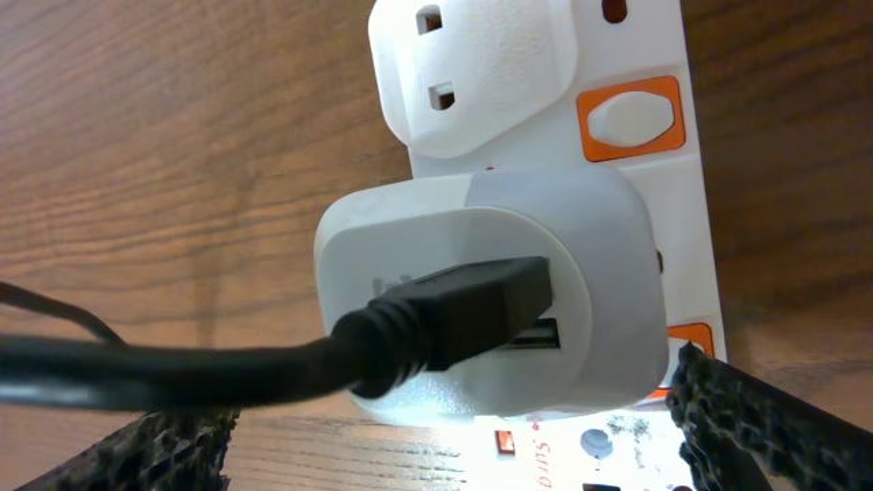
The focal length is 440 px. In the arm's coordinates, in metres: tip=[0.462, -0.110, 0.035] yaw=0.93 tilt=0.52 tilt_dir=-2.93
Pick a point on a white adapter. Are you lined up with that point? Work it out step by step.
White adapter: at (413, 227)
Where the gripper would land: (431, 405)
Error right in the image ~ 0.002 m
Error up in the image ~ 0.039 m
Image right, in the arm's axes = (cos(yaw), sin(yaw)) = (cos(0.93), sin(0.93)) = (0.598, 0.802)
Image up, in the arm's axes = (-sin(yaw), cos(yaw)) = (-0.802, 0.598)
Move = error right * image right + error up * image up = 0.002 * (0.598, 0.802) + 0.039 * (-0.802, 0.598) = (-0.030, 0.025) m
Target = tip + move = (0.462, -0.110) + (-0.030, 0.025) = (0.432, -0.085) m
Length of the move = sqrt((-0.030)**2 + 0.025**2) = 0.039 m
Lined up (within 0.02 m)? 0.039 >= 0.02, so no
